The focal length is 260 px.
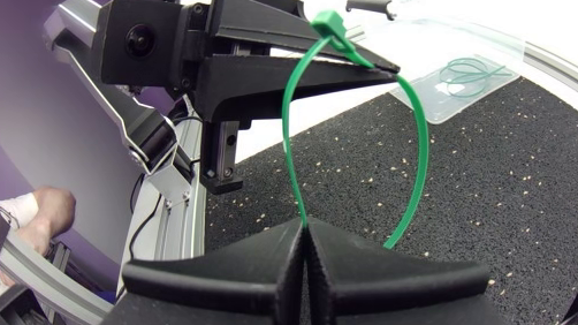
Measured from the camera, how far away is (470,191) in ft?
0.88

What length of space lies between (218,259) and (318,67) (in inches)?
3.64

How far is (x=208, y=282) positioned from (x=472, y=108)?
468mm

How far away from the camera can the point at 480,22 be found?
43.9cm

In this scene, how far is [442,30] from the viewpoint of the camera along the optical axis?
522 millimetres

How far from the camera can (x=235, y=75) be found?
0.12 meters

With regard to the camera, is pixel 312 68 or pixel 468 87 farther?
pixel 468 87

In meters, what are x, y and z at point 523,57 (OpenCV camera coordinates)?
(0.445, -0.201, 0.319)

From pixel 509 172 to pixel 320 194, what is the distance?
0.28m

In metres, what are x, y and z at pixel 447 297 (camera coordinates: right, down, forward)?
(0.028, 0.025, 0.036)

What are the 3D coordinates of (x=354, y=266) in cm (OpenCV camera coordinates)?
(1.3, 2.2, 5.1)

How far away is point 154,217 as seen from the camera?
471mm

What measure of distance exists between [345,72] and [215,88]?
0.06 m

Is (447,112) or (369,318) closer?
(369,318)

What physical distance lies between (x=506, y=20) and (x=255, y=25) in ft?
1.88

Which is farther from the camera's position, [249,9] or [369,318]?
[249,9]

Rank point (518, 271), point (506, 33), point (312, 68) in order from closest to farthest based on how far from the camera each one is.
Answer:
point (312, 68)
point (518, 271)
point (506, 33)

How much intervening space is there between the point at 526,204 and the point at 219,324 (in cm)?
33.7

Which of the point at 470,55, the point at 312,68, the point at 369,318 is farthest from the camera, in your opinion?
the point at 470,55

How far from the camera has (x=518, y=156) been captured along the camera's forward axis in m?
0.26

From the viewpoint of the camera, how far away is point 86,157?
70.3 centimetres

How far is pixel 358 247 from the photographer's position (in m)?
0.07

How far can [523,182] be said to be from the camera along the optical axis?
0.751 feet
